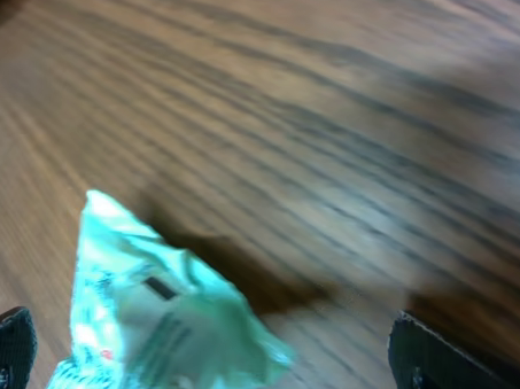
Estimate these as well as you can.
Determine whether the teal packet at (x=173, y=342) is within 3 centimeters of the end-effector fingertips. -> yep
